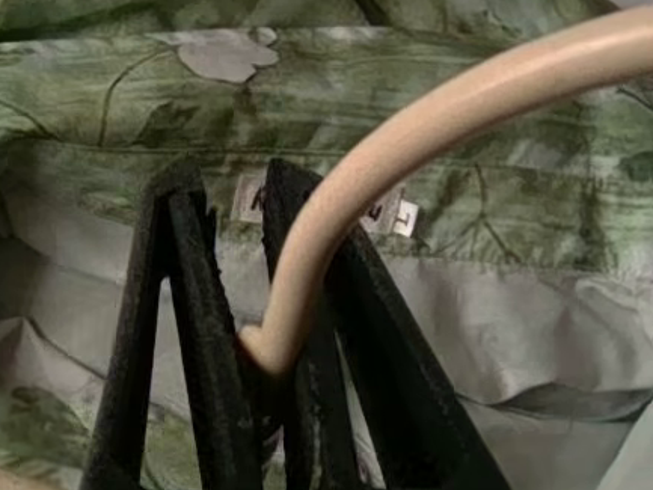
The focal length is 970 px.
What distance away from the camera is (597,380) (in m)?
0.325

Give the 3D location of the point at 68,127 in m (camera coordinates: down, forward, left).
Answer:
(-0.033, 0.267, 0.073)

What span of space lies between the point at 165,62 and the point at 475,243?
110 mm

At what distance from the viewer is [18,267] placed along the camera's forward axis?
0.300m

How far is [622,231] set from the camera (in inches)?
12.58

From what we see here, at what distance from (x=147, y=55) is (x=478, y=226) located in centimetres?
11.4

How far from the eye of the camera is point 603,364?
1.061 ft

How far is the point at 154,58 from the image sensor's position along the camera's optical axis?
284 mm

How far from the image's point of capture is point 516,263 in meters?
0.314

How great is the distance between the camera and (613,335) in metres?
0.322

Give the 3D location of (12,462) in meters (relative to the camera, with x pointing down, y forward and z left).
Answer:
(0.072, 0.310, 0.104)

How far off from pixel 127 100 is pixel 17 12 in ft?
0.154

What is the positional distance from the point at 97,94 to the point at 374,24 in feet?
0.310

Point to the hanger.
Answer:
[555,56]

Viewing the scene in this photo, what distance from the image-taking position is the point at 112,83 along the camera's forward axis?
275 millimetres
